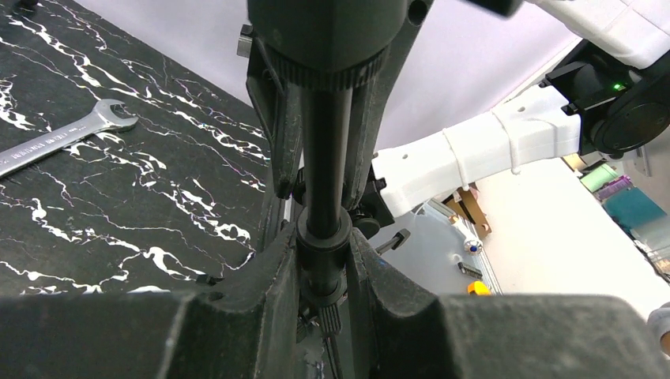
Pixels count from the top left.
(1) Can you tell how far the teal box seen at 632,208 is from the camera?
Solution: 1989 millimetres
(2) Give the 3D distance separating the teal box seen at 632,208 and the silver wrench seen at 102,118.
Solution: 2610 millimetres
